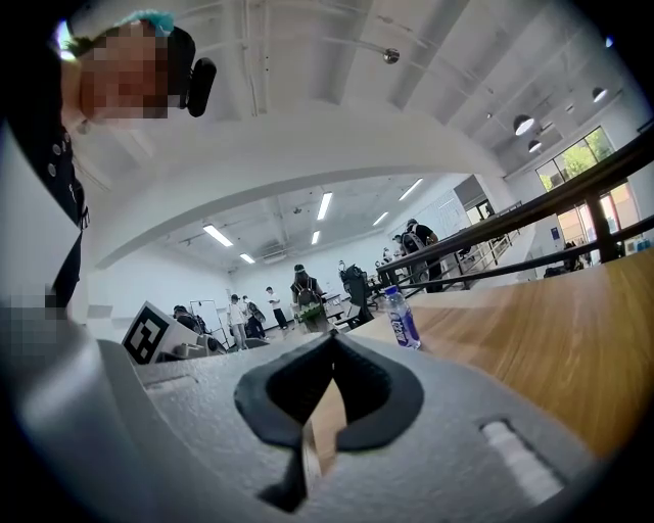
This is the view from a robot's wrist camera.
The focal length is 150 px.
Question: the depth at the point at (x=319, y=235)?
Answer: 567.2 centimetres.

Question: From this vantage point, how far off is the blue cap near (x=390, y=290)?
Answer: 45.2 centimetres.

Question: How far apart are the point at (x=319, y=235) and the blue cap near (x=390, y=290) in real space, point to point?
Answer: 533.9 centimetres.

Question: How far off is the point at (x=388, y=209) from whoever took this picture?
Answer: 564.3 centimetres.

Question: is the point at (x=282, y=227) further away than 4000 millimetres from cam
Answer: Yep.

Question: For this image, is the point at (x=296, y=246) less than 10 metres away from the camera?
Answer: Yep.

